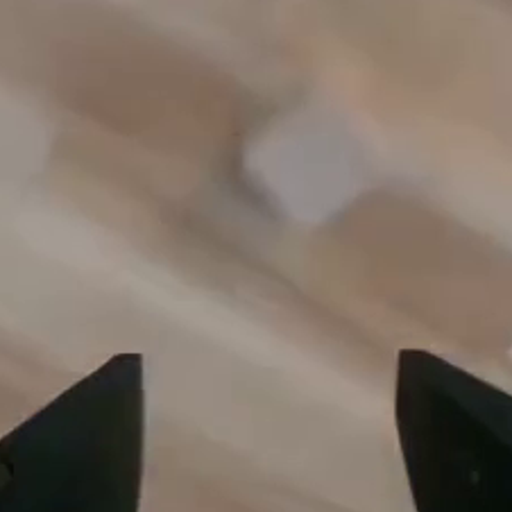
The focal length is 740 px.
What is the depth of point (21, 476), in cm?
6.9
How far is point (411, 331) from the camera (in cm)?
25.1
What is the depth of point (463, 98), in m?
0.225
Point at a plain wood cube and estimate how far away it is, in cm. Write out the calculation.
Location: (306, 159)
Edge pixels: (266, 196), (364, 123)
Size in the image = sqrt((364 - 266)^2 + (196 - 123)^2) = 122 px
Actual size: about 3.8 cm
Depth = focal length * actual size / size in the image = 740 * 3.8 / 122 = 23.0 cm
